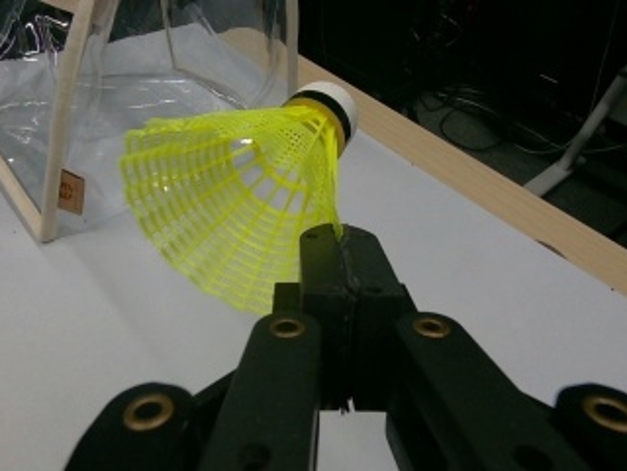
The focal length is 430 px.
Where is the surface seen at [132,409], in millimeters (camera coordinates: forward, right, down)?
(56, -24, 23)

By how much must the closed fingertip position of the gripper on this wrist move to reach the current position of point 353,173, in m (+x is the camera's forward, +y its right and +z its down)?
(0.294, 0.033, -0.065)

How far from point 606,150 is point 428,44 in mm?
744

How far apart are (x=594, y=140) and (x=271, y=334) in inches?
67.37

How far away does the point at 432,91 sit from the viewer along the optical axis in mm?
1815

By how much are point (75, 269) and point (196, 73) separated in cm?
29.7

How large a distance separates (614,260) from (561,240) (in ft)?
0.15

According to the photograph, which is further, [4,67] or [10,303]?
[4,67]

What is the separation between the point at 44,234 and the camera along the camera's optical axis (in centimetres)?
30.5

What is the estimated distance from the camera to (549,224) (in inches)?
16.61

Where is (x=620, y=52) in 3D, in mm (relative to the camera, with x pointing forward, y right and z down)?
(1383, 978, -586)

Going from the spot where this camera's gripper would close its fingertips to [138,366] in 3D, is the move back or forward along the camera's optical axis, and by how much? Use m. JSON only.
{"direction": "forward", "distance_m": 0.142}

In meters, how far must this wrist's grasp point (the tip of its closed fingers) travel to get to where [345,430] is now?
0.17

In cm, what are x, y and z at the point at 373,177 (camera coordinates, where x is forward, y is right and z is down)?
(40.7, 5.6, -5.5)

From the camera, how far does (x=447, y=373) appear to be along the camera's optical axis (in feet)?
0.20

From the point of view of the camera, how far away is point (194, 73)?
1.634 ft

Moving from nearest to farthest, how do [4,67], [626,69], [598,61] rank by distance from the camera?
[4,67] → [626,69] → [598,61]

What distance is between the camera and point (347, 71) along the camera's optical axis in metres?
1.72

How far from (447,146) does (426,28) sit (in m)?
1.35

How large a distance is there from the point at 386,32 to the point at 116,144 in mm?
1380

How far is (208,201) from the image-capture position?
0.17 metres

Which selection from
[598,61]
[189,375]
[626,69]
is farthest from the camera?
[598,61]

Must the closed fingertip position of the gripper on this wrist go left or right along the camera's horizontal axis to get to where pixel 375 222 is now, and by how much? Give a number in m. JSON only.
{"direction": "right", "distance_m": 0.047}

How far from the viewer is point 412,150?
1.587ft

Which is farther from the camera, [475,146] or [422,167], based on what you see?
[475,146]

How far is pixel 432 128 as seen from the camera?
163.3 centimetres

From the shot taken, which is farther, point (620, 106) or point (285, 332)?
point (620, 106)
